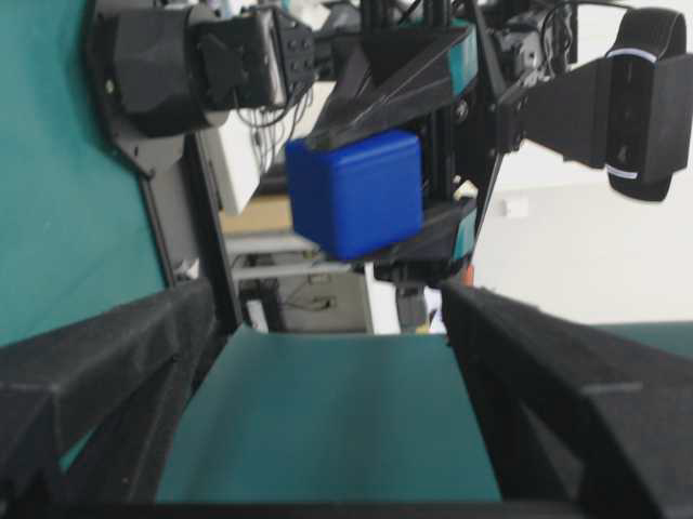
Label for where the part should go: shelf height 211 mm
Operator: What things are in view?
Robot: Blue block, robot grippers, green surface, cables, white wall
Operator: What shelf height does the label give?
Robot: The label gives a shelf height of 211 mm.
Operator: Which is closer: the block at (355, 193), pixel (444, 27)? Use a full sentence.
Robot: Looking at the block at (355, 193) and pixel (444, 27), the camera sits closer to the block at (355, 193).
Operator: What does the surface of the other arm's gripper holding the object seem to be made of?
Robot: Dark plastic or metal
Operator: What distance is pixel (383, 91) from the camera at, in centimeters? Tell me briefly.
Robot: The camera depth at pixel (383, 91) is 26 cm.
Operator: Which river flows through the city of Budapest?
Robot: The Danube
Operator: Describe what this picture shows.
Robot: Seen from a robot's wrist camera, another robot gripper holds a blue block above a green surface in an indoor room.
